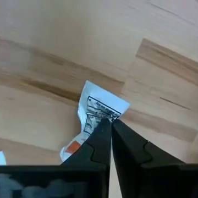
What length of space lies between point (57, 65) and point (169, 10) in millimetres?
71

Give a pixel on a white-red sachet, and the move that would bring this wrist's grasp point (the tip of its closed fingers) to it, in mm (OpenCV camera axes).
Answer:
(98, 111), offset (-10, -10, 1)

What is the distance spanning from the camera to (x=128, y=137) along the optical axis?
79 millimetres

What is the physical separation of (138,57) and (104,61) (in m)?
0.021

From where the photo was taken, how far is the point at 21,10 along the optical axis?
89mm

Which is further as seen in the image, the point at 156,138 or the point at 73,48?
the point at 156,138

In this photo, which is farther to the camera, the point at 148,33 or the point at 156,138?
the point at 156,138

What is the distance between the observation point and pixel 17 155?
0.113m

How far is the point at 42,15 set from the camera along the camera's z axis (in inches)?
3.61

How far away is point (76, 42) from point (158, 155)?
7.0 cm

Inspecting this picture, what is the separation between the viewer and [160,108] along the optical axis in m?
0.119

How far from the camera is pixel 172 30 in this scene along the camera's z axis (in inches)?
4.12

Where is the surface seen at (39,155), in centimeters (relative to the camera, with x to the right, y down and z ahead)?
(-3.9, 3.7, 11.6)

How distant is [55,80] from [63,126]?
0.098ft

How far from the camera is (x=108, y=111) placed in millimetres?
112

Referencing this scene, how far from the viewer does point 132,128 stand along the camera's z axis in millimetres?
121

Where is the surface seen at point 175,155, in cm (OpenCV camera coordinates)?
(5.7, 4.2, 13.4)

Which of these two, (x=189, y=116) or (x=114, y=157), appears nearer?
(x=114, y=157)
